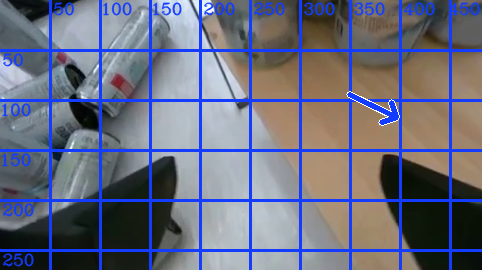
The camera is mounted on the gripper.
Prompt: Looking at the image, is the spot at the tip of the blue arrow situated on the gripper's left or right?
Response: right

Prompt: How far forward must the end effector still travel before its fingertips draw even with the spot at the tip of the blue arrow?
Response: Approximately 0.070 m.

